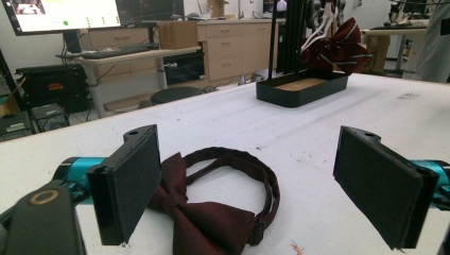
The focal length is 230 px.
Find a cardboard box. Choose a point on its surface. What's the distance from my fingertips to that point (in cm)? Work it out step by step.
Where the fingertips would meet: at (244, 142), depth ≈ 11.4 cm
Cardboard box: at (177, 32), depth ≈ 157.9 cm
Ahead = object depth − fingertip depth = 157.9 − 11.4 = 146.5 cm
Right of the fingertips ≈ -33.6 cm
Down from the fingertips ≈ -66.1 cm
Total distance = √(ahead² + right² + down²) = √(146.5² + (-33.6)² + (-66.1)²) = 164.2 cm
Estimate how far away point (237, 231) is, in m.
0.139
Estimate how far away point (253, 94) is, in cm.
49.1
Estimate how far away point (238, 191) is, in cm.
20.6
